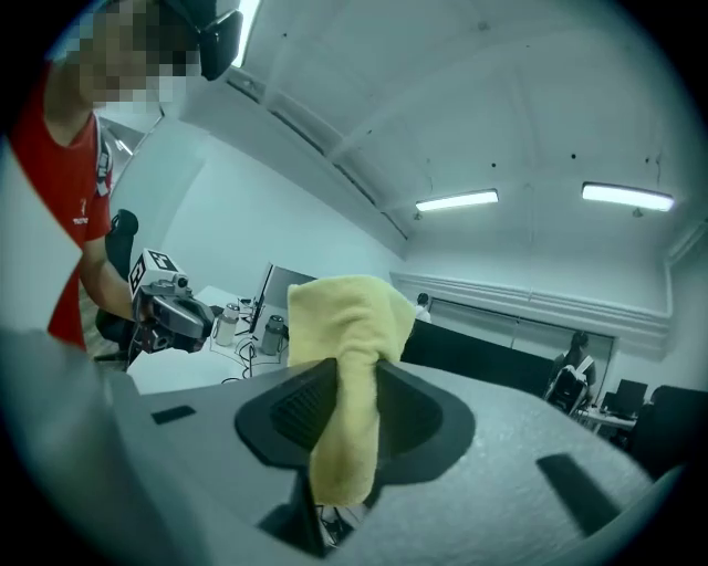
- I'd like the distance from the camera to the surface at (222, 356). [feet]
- 2.0 ft
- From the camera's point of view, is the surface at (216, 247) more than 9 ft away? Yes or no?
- no
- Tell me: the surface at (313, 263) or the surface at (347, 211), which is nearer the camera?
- the surface at (313, 263)
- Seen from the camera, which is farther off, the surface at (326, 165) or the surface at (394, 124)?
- the surface at (326, 165)
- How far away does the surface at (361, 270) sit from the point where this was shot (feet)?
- 11.1 ft
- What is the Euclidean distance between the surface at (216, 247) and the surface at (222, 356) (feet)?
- 6.5 ft
